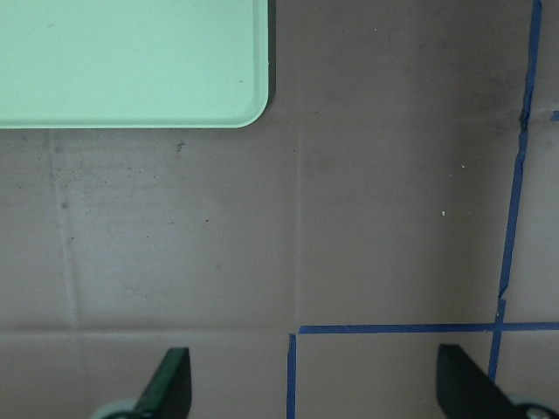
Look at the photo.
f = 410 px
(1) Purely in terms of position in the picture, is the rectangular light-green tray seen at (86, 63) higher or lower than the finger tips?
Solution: higher
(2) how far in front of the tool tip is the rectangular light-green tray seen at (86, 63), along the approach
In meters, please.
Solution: 0.242 metres
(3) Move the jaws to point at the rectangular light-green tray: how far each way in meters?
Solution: 0.200 metres to the left, then 0.174 metres up
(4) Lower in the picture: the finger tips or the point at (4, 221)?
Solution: the finger tips
